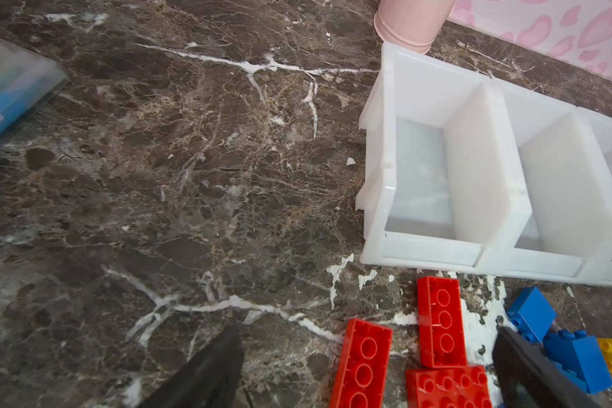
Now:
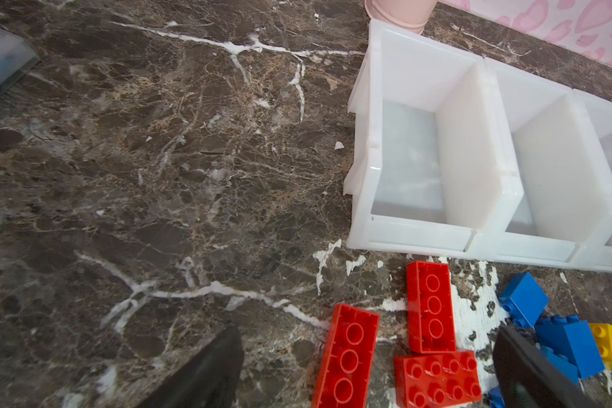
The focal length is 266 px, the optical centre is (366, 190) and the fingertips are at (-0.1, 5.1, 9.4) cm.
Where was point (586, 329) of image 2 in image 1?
[594, 344]
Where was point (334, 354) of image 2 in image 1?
[349, 368]
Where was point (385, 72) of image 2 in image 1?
[398, 93]
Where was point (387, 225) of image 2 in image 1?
[399, 241]
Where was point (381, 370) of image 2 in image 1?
[394, 384]
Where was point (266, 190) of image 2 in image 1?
[282, 205]
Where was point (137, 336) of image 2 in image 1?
[160, 349]
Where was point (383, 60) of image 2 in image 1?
[396, 82]
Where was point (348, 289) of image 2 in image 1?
[360, 303]
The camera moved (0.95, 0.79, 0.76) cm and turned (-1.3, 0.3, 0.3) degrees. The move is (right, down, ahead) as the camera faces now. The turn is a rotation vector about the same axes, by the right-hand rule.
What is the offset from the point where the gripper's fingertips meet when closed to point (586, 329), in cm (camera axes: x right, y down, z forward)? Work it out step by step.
In image 1: (594, 344)
Lens distortion: small
Without the rotation = (594, 344) rotated by (1.3, -0.3, -0.3) degrees = (590, 334)
Disparity in y = 334 - 329 = 5 px, too small to triangulate
Estimated depth ≈ 24.5 cm
Right of the camera ≈ 20.4 cm
Down from the camera ≈ 12.0 cm
From the fingertips = (right, down, depth) - fingertips = (20.4, 12.0, 24.5) - (-0.1, 5.1, 9.4) = (20.5, 6.9, 15.1) cm
Would closing now pinch that exact spot? no
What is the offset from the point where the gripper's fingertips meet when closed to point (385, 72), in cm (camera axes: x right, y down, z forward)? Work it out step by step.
In image 1: (398, 93)
Lens distortion: small, but non-square pixels can throw off triangulation
Estimated depth ≈ 27.7 cm
Right of the camera ≈ 2.0 cm
Down from the camera ≈ -11.5 cm
From the fingertips = (right, down, depth) - fingertips = (2.0, -11.5, 27.7) - (-0.1, 5.1, 9.4) = (2.1, -16.6, 18.3) cm
Would closing now pinch that exact spot? no
